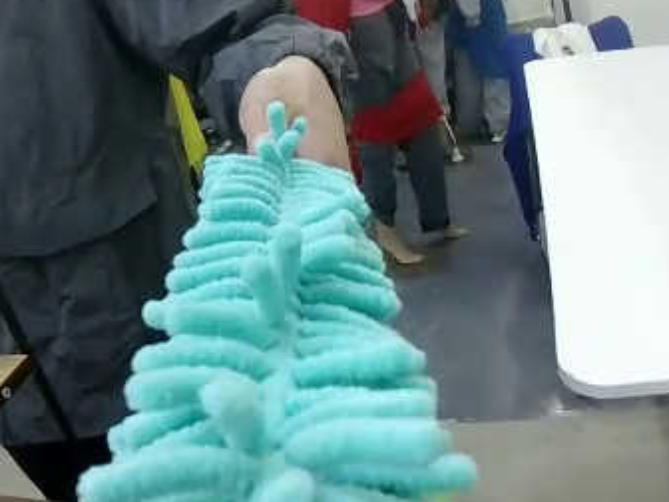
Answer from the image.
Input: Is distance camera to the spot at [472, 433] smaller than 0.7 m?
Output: no
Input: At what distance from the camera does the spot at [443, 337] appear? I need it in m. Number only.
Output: 2.08
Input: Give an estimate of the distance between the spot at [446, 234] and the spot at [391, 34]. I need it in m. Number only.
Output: 0.78
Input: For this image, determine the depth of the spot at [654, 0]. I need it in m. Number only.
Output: 3.33
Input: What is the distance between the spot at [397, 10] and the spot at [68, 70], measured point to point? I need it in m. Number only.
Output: 1.82
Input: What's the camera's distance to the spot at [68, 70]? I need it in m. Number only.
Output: 0.57
